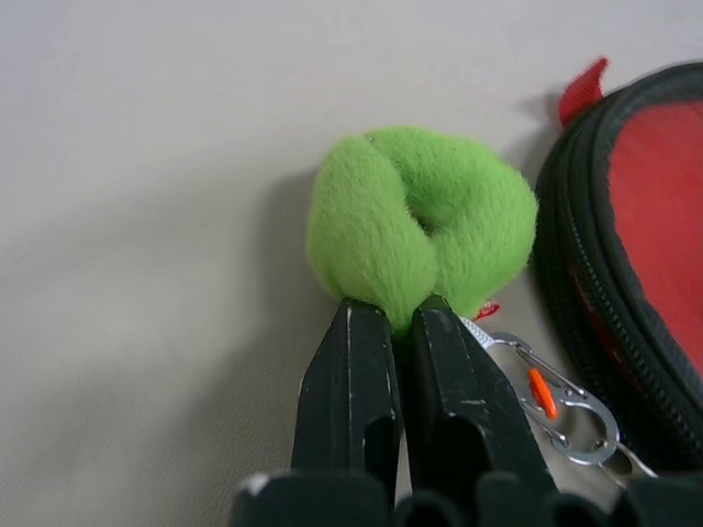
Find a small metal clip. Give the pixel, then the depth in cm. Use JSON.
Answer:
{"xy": [566, 401], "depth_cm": 10.5}

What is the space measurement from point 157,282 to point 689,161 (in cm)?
16.8

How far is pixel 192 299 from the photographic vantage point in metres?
0.106

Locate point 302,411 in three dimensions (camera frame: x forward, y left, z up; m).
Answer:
(0.062, 0.007, -0.021)

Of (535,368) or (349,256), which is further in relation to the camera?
(535,368)

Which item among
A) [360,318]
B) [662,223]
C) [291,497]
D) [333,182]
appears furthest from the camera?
[662,223]

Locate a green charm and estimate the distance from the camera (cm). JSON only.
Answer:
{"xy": [423, 214], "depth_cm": 10.5}

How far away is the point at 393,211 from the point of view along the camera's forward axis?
9.1cm

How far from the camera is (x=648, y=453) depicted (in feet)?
0.316

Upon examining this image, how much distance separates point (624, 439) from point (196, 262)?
11.2 cm

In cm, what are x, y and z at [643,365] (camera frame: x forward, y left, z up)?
(9.5, -6.5, -2.2)

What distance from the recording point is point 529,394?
107 mm

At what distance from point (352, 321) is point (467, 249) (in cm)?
3.3

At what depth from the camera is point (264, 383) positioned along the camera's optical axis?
0.098 metres

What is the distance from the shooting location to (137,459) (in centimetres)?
8.8

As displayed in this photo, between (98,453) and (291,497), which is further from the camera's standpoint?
(98,453)

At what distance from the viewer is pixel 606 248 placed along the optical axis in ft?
0.347

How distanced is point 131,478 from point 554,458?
0.306 feet

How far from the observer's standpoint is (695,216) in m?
0.133
